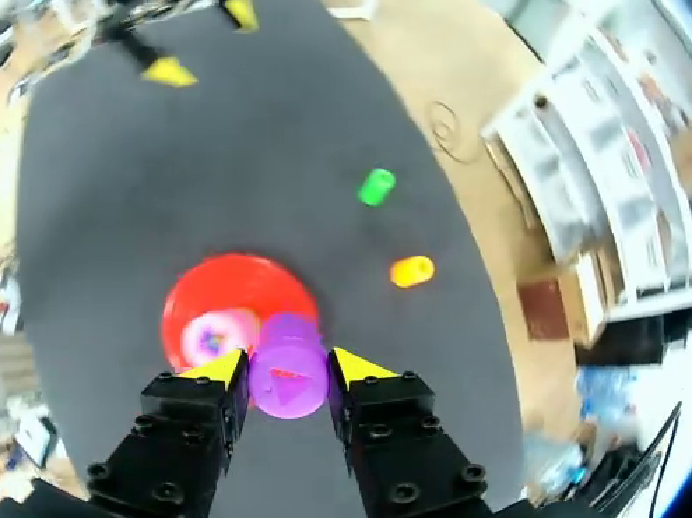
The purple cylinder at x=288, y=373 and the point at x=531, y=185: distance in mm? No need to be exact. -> ~1645 mm
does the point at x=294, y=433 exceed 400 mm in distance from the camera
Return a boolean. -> false
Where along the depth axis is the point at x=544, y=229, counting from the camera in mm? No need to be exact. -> ~1446 mm
